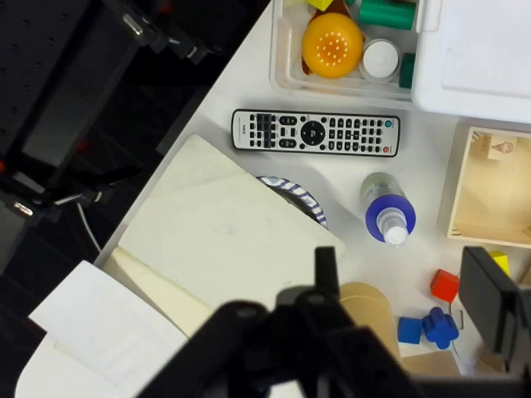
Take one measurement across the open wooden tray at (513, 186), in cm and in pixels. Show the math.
Real span ≈ 14.1 cm
Edge pixels: (508, 244), (523, 133)
Span in pixels = √((523 − 508)² + (244 − 133)²) = 112 px
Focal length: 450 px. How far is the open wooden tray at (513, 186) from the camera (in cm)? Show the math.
Depth = focal length × real span / span in pixels = 450 × 14.1 / 112 = 56.7 cm
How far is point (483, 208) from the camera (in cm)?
59.5
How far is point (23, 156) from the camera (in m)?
0.46
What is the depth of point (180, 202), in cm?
56.6
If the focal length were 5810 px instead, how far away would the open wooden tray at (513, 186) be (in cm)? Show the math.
Depth = focal length × real span / span in pixels = 5810 × 14.1 / 112 = 731.4 cm
